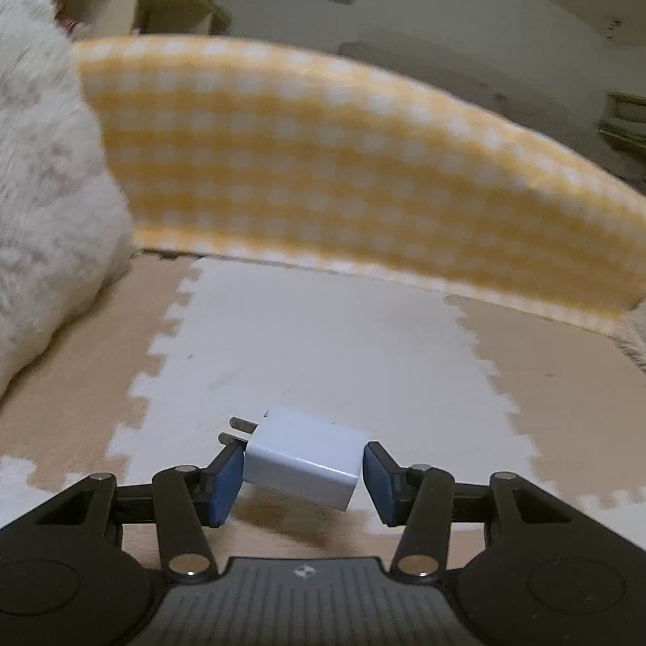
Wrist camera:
In the real scene, the yellow checked cushion at (245, 149) and the small white charger at (297, 454) are separated by 12 in, point to point.
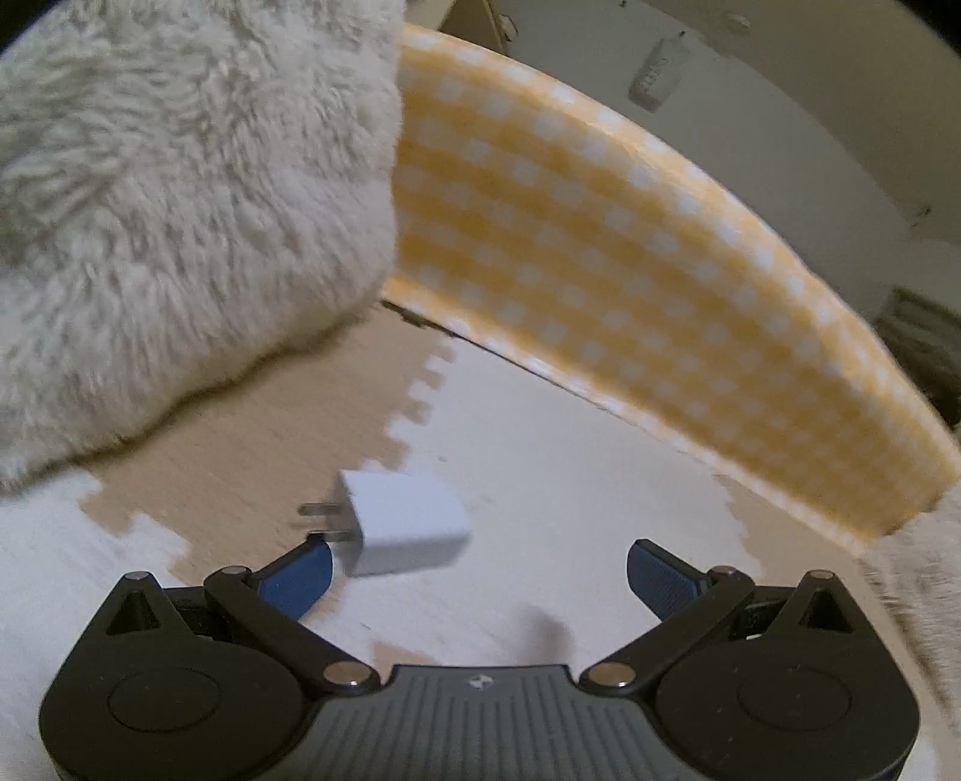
In the real scene, the yellow checked cushion at (562, 240) and the small white charger at (391, 521) are separated by 10 in, point to point.
